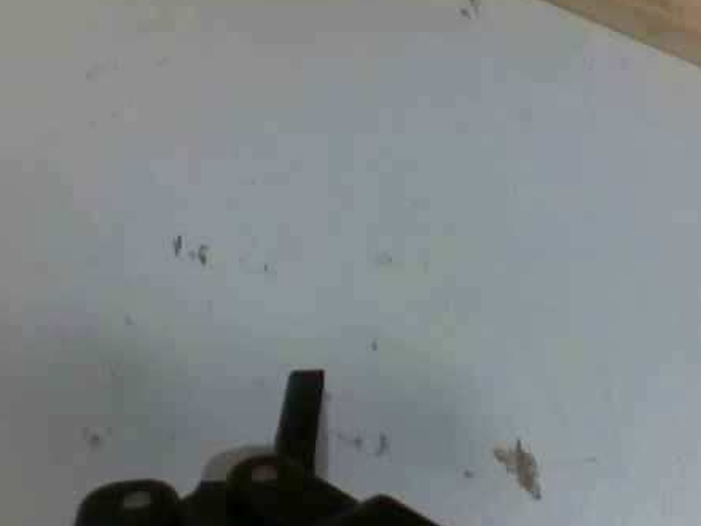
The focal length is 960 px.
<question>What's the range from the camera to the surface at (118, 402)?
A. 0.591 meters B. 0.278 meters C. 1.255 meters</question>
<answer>B. 0.278 meters</answer>
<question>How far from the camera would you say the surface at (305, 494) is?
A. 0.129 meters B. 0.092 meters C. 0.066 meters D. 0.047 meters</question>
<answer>A. 0.129 meters</answer>
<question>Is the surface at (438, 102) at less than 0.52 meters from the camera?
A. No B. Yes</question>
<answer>B. Yes</answer>
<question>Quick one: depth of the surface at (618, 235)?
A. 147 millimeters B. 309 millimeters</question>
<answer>B. 309 millimeters</answer>
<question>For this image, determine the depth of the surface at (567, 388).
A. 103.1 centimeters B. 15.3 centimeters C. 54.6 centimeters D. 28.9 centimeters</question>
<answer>D. 28.9 centimeters</answer>
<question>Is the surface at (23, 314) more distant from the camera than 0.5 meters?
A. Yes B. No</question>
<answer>B. No</answer>
